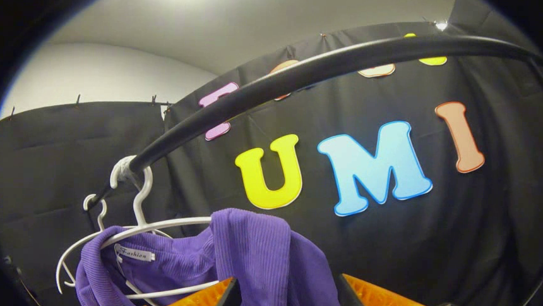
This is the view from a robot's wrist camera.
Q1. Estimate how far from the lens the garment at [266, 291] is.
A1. About 167 mm

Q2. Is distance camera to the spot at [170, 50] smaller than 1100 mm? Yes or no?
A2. No

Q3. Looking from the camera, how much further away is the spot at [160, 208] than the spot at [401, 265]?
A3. About 479 mm

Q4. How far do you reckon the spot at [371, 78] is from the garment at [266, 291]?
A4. About 926 mm

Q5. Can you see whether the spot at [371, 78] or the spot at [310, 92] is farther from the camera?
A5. The spot at [310, 92]

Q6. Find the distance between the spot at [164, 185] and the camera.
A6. About 1134 mm

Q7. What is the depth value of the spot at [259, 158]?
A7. About 956 mm

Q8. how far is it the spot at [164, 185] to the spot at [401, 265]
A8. About 1346 mm

